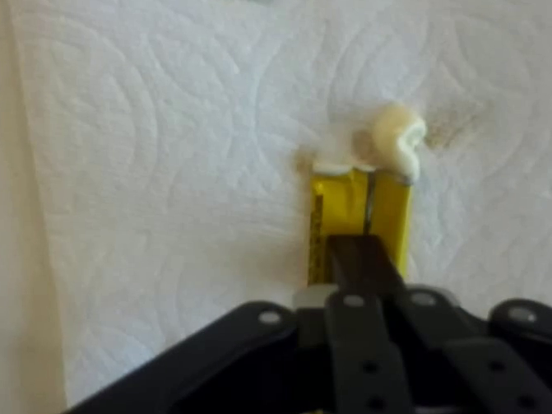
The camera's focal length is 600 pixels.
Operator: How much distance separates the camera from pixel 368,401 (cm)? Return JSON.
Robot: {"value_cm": 9.1}
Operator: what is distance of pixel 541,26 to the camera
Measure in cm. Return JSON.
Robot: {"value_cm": 14.9}
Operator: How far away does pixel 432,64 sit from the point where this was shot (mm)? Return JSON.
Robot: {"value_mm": 154}
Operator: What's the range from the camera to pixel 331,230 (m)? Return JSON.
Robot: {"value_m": 0.166}
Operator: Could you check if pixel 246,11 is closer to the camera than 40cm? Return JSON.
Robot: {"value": true}
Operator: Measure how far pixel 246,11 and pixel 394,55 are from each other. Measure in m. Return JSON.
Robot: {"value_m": 0.039}
